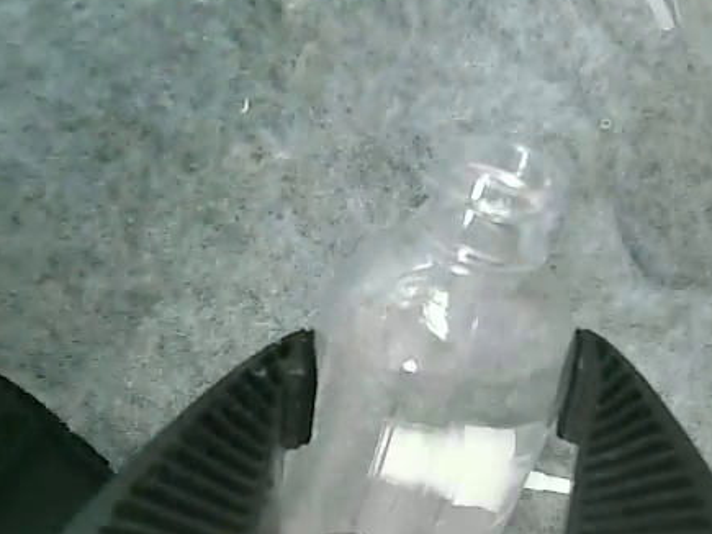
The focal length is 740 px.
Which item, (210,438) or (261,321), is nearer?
(210,438)

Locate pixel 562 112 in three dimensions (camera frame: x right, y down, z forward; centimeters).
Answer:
(5.3, -4.0, 18.4)

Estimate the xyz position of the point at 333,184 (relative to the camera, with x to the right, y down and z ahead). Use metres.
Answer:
(-0.006, -0.022, 0.196)

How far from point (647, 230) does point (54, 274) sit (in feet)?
0.53

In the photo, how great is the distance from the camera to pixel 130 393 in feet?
0.74

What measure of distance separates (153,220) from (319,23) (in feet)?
0.23

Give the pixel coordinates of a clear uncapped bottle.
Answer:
(446, 369)

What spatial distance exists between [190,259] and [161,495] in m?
0.12

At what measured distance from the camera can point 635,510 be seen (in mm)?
92

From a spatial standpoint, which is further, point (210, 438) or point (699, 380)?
point (699, 380)

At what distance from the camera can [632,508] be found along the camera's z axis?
93 mm

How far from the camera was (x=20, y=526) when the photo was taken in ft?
0.74

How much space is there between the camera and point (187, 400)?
0.23 meters

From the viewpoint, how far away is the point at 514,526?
0.23 meters

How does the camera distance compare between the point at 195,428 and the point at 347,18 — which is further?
the point at 347,18

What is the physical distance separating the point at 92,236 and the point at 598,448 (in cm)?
15.1

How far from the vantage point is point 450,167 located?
19.2cm

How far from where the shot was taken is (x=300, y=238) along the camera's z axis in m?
0.20
